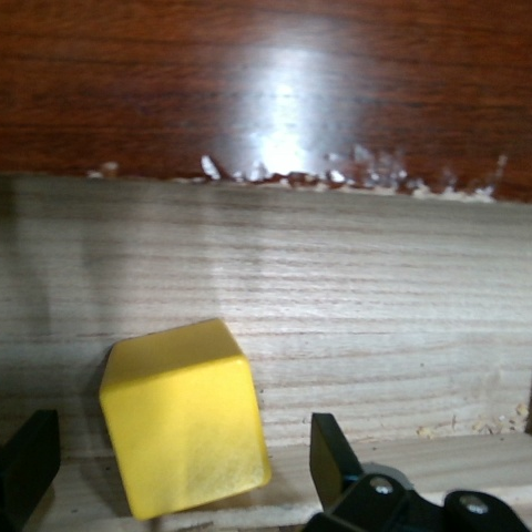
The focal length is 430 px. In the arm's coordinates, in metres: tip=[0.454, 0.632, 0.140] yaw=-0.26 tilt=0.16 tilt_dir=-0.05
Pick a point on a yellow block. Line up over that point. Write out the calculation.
Yellow block: at (182, 428)
Where the gripper would land: (189, 423)
Error right in the picture: about -0.004 m
Error up in the picture: about 0.008 m
Picture right, in the arm's axes = (cos(yaw), sin(yaw)) = (cos(-0.26), sin(-0.26)) = (0.966, -0.257)
Picture up, in the arm's axes = (-sin(yaw), cos(yaw)) = (0.257, 0.966)
Move = error right * picture right + error up * picture up = -0.004 * (0.966, -0.257) + 0.008 * (0.257, 0.966) = (-0.002, 0.009) m
Goal = tip + move = (0.454, 0.632) + (-0.002, 0.009) = (0.452, 0.641) m
Distance to move = sqrt((-0.002)^2 + 0.009^2) = 0.009 m
Lined up before moving (within 0.02 m)? 0.009 < 0.02, so yes
